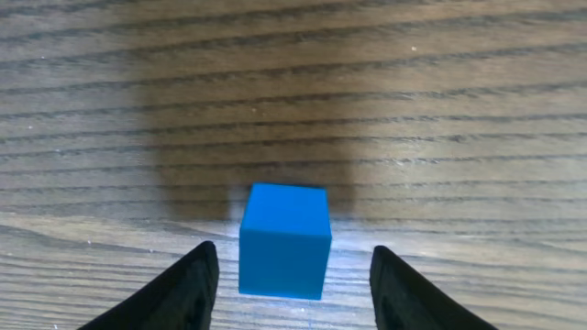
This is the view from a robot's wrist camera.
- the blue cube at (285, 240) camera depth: 82 mm
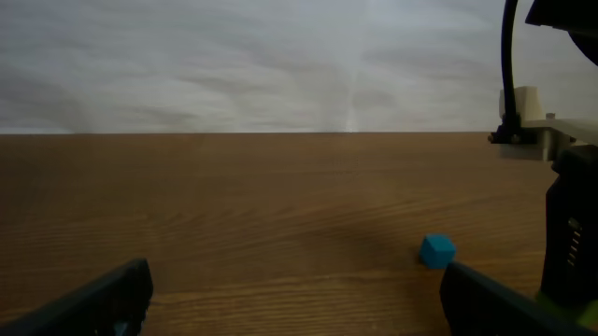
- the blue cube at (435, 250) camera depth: 330 mm
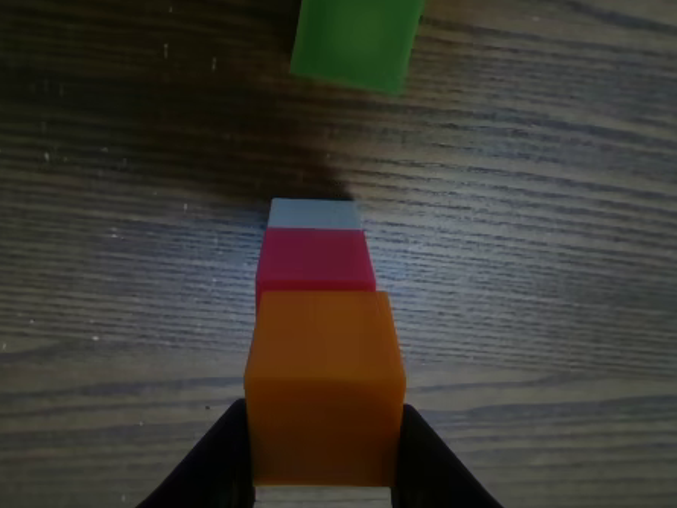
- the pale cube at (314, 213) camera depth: 136 mm
